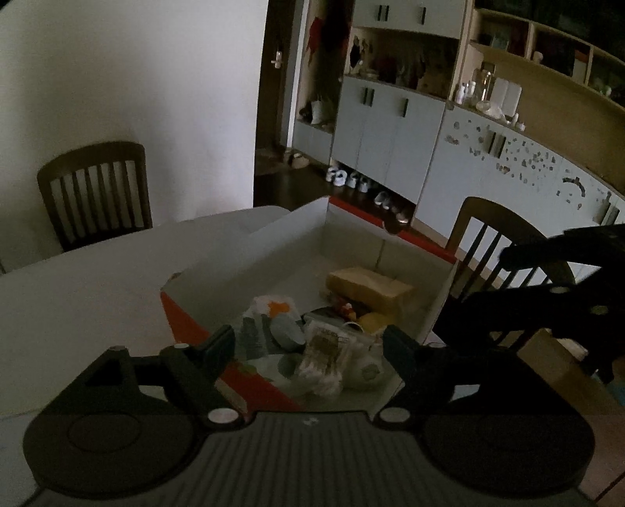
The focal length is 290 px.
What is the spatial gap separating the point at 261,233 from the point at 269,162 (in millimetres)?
2596

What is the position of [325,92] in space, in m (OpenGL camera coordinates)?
(0.158, 1.656, -2.542)

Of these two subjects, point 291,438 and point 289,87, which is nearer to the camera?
point 291,438

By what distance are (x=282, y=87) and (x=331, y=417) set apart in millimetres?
3173

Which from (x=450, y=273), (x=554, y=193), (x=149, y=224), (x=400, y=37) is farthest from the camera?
(x=400, y=37)

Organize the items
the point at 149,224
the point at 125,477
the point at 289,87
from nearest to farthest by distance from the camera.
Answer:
the point at 125,477 → the point at 149,224 → the point at 289,87

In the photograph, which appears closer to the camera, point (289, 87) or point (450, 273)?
point (450, 273)

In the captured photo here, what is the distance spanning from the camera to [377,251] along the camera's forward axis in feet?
1.330

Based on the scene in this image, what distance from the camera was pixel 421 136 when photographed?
68.85 inches

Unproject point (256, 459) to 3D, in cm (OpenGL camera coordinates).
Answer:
(-1.0, -3.8, -4.6)

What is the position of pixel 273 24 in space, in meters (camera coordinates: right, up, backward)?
(-0.349, 2.295, -2.133)

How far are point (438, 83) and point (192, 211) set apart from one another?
1.820m

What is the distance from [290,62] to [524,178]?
2.364 metres

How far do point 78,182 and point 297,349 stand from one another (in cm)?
108.2

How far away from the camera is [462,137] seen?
1.516m

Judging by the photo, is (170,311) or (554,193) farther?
(554,193)

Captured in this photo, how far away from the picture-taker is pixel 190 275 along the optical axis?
0.262 meters

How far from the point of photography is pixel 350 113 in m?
2.181

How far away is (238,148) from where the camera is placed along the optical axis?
119.1 cm

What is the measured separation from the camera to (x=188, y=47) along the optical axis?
2.575 ft

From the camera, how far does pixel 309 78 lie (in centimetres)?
253.7

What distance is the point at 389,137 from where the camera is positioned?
77.54 inches

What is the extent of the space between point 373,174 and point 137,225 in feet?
5.848
